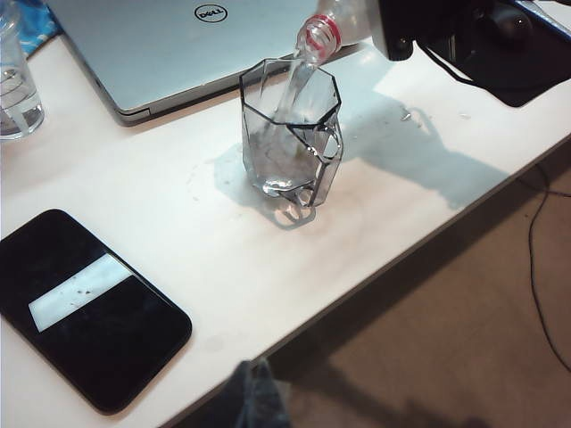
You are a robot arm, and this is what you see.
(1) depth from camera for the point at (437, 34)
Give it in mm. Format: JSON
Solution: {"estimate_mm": 326}
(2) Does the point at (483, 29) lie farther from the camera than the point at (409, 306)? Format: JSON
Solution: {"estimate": false}
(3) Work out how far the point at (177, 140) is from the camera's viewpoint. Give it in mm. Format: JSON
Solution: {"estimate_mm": 409}
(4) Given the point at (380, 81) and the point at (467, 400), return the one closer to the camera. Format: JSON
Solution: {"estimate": "point at (380, 81)"}
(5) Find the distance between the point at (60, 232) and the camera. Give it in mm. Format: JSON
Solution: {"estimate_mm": 328}
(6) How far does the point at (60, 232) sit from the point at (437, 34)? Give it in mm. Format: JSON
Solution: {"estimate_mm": 342}
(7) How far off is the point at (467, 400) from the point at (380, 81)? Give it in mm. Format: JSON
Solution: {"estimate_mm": 934}
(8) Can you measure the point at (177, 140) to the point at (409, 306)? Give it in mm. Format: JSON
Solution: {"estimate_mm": 970}
